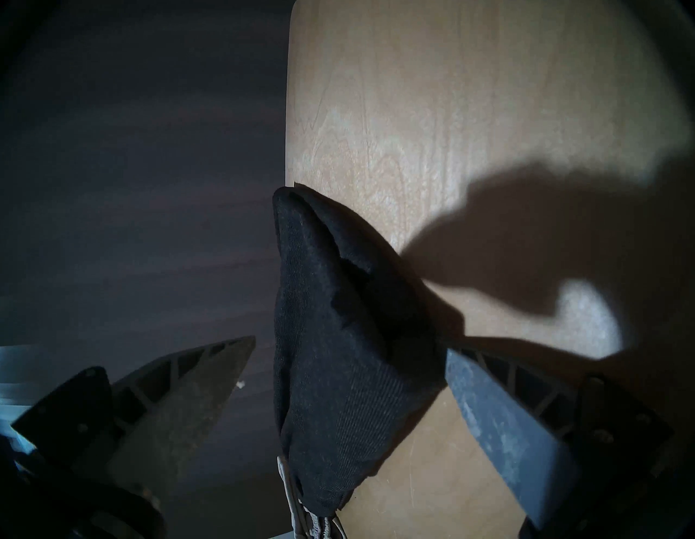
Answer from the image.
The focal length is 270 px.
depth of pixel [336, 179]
approximately 194 millimetres

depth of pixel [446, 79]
approximately 92 millimetres

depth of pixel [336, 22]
approximately 154 millimetres

